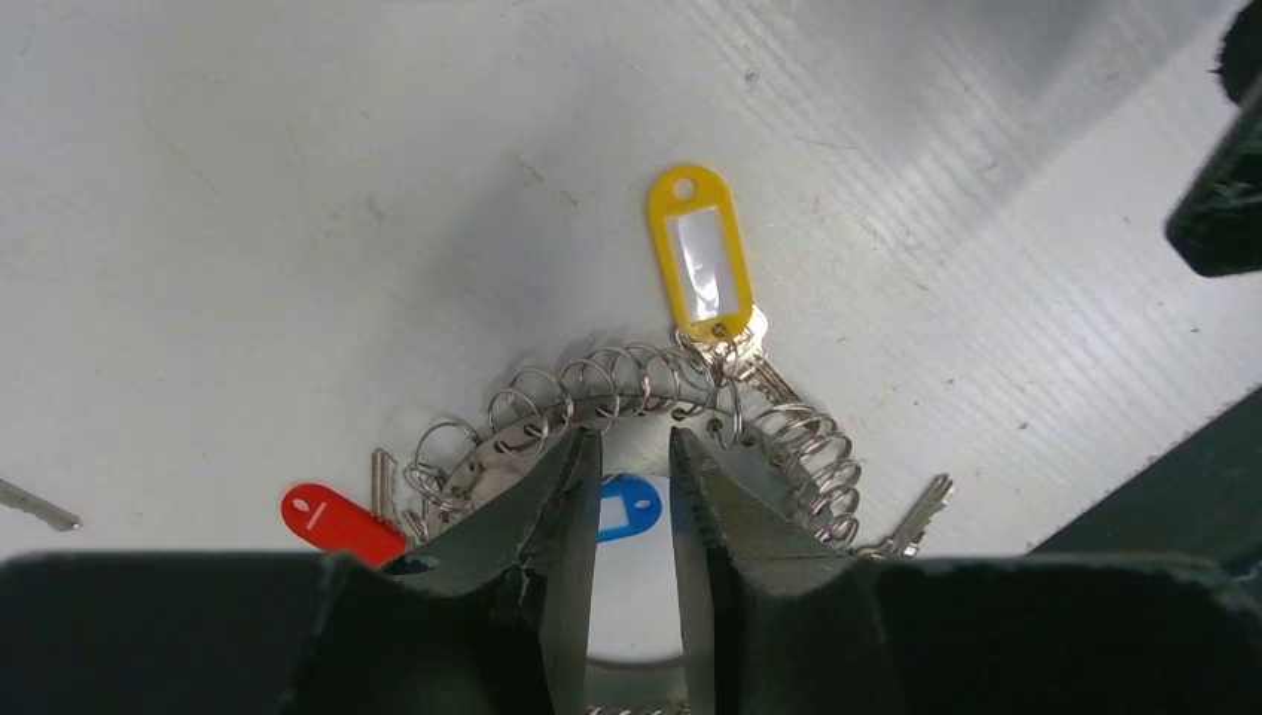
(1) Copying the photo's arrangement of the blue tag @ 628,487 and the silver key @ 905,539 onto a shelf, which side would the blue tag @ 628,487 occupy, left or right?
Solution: Left
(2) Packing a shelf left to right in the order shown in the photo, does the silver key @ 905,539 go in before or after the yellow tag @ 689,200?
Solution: After
